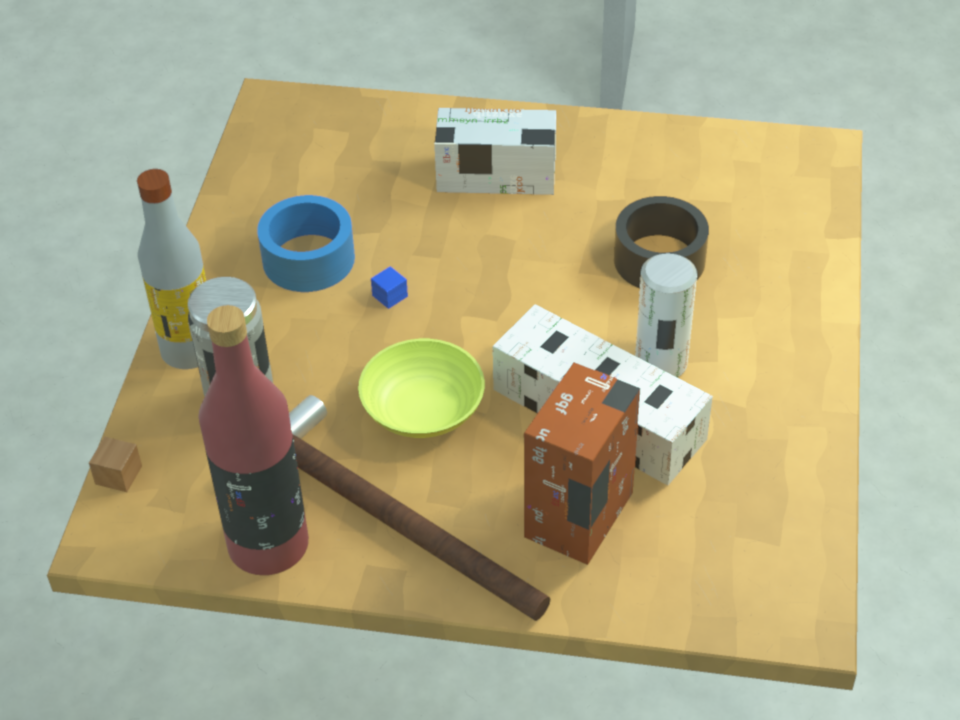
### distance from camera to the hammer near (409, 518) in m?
1.56 m

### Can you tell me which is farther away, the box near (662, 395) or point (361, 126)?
point (361, 126)

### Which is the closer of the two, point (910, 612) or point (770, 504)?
point (770, 504)

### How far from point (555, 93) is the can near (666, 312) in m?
1.90 m

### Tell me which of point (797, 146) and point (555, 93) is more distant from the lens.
point (555, 93)

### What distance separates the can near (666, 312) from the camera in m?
1.62 m

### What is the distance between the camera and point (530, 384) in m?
1.65 m

